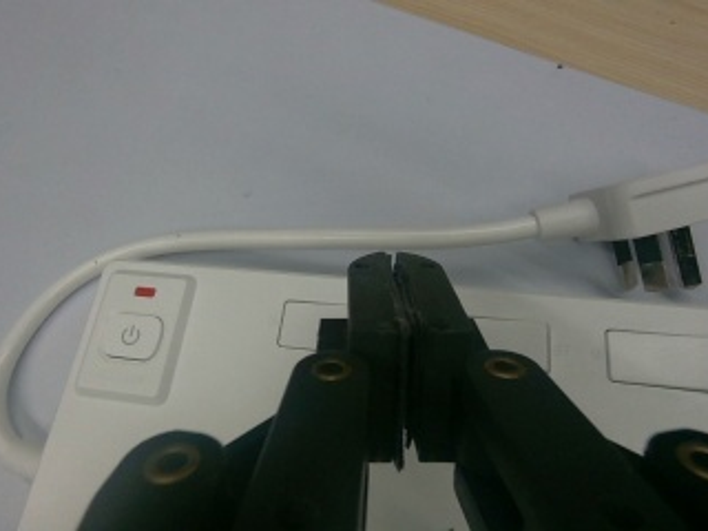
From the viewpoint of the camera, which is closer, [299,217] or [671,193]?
[671,193]

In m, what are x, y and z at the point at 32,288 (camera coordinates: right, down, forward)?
(-0.123, 0.009, 0.181)

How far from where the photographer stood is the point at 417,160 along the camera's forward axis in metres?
0.183

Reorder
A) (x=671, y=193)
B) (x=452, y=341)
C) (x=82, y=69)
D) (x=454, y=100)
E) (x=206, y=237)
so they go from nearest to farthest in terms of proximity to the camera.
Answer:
(x=452, y=341) → (x=671, y=193) → (x=206, y=237) → (x=454, y=100) → (x=82, y=69)

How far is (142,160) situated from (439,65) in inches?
5.10

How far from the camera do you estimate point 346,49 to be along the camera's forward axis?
0.688 ft

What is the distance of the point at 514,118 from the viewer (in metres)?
0.186

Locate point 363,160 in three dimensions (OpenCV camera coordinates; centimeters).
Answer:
(0.4, -4.1, 18.6)

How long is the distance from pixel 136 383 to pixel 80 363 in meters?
0.021

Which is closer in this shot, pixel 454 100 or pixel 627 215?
pixel 627 215

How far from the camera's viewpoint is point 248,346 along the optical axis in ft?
0.447

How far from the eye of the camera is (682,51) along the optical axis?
21.2 centimetres

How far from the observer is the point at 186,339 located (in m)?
0.139

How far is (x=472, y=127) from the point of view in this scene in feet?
0.611

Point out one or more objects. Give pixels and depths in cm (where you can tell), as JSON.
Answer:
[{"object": "white power strip", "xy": [598, 403], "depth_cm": 12.0}, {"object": "cord", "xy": [324, 235]}, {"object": "power button", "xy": [133, 335], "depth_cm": 14.0}]

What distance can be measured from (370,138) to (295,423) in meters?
0.148

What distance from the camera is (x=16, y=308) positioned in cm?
17.8

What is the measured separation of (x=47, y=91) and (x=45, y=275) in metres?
0.096
